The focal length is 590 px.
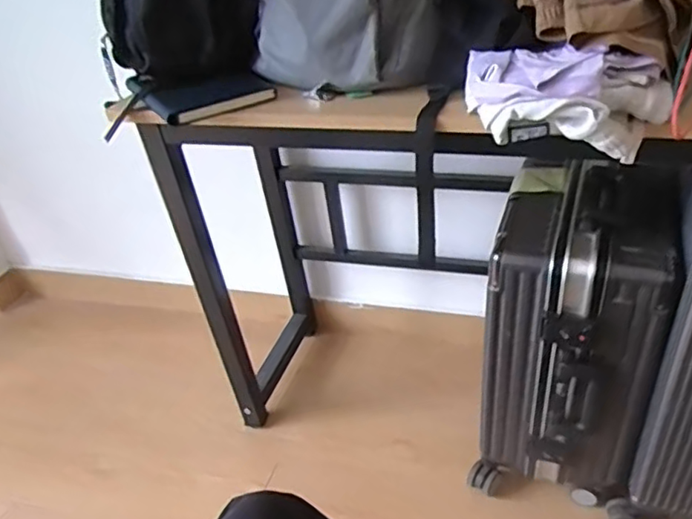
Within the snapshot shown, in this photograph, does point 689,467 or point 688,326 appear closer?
point 688,326

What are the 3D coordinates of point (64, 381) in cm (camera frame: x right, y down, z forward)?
(-64.7, 28.8, 141.9)

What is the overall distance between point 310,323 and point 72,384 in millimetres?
565

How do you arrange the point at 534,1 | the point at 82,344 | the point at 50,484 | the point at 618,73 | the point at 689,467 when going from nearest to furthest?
the point at 618,73 < the point at 534,1 < the point at 689,467 < the point at 50,484 < the point at 82,344

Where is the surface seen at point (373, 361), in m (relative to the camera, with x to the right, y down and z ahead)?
(0.071, 0.259, 1.466)

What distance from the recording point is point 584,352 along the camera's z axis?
32.57 inches

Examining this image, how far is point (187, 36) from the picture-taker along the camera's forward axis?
87.8cm

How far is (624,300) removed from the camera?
0.767m

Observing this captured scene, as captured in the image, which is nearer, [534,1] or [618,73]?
[618,73]

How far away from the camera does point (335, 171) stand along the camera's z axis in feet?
4.063

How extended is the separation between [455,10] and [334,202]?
1.812 feet

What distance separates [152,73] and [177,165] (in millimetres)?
135

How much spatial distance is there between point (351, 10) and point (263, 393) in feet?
2.637

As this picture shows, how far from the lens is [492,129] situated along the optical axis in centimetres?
69.3

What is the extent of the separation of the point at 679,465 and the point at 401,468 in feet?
1.642

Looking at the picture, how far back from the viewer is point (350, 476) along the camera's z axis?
3.740 feet

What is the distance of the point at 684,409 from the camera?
2.608 ft

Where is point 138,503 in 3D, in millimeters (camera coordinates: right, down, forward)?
(-396, 471, 1141)

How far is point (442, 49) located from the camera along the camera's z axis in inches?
31.72

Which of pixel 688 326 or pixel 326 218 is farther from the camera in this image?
pixel 326 218

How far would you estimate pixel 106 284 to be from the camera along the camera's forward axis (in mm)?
1662

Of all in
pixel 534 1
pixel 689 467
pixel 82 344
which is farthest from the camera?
pixel 82 344

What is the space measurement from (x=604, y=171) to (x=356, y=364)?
0.776 meters
